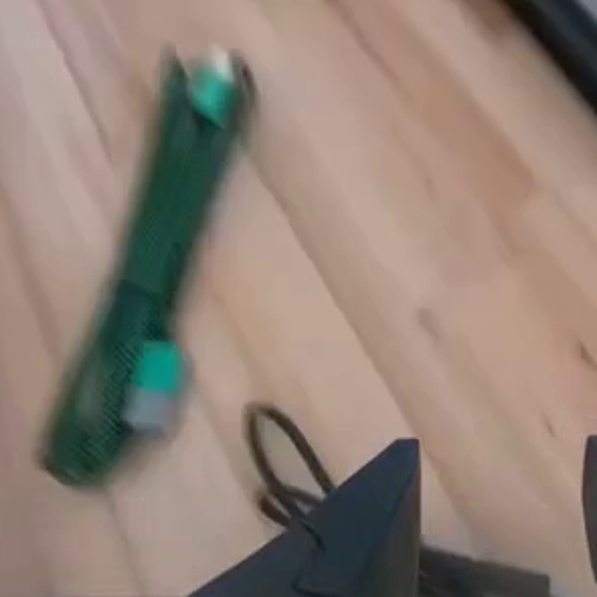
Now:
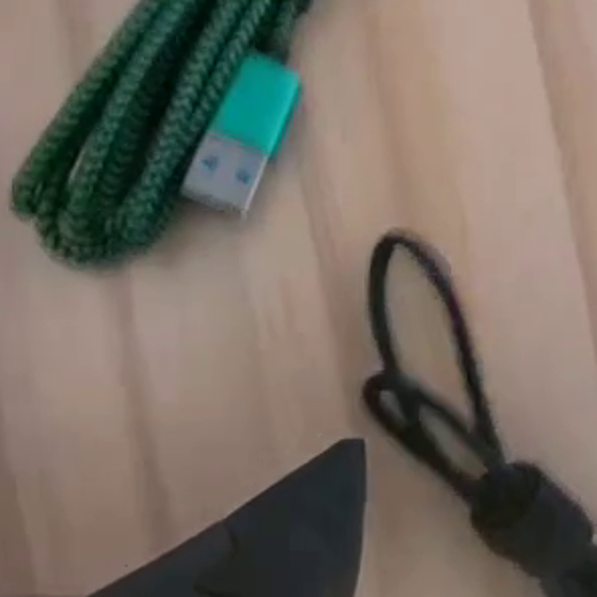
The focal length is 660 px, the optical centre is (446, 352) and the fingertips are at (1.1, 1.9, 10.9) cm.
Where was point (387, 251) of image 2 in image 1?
[253, 420]
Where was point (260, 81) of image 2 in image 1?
[154, 355]
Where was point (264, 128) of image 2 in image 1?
[162, 379]
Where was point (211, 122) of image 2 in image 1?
[131, 385]
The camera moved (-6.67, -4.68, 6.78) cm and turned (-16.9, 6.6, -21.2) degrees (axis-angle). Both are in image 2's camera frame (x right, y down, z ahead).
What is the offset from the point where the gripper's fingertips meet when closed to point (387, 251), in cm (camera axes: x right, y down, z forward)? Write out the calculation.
Same point in image 1: (253, 420)
Lens distortion: small
Without the rotation = (253, 420) rotated by (16.9, -6.6, 21.2) degrees = (186, 131)
Shift in x = 186 - 387 = -201 px
Pixels from centre = 186 - 446 = -260 px
Depth = (focal length · move right - pixels from centre · move ahead) / shift = (660 · (-6.67) - (-260) · 6.78) / (-201) = (-4402.2 - (-1762.8)) / (-201) = -2639.4 / (-201) = 13.1 cm
Right of the camera = (x - centre x) · depth / focal length = (387 - 446) · 13.1 / 660 = -1.2 cm
Down from the camera = (y - centre y) · depth / focal length = (251 - 352) · 13.1 / 660 = -2.0 cm
Offset = (right, down, depth) - fingertips = (-1.2, -2.0, 13.1) - (1.1, 1.9, 10.9) = (-2.3, -3.9, 2.2) cm
Would the fingertips close on that exact spot? no
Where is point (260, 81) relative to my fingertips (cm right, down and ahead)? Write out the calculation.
Same point in image 1: (154, 355)
Lens distortion: small
Without the rotation = (154, 355) rotated by (16.9, -6.6, 21.2) degrees = (94, 14)
Shift in x = 94 - 260 = -166 px
Pixels from centre = 94 - 446 = -352 px
Depth = (focal length · move right - pixels from centre · move ahead) / shift = (660 · (-6.67) - (-352) · 6.78) / (-166) = (-4402.2 - (-2386.56)) / (-166) = -2015.64 / (-166) = 12.1 cm
Right of the camera = (x - centre x) · depth / focal length = (260 - 446) · 12.1 / 660 = -3.4 cm
Down from the camera = (y - centre y) · depth / focal length = (81 - 352) · 12.1 / 660 = -5.0 cm
Offset = (right, down, depth) - fingertips = (-3.4, -5.0, 12.1) - (1.1, 1.9, 10.9) = (-4.5, -6.9, 1.2) cm
Would the fingertips close on that exact spot? no
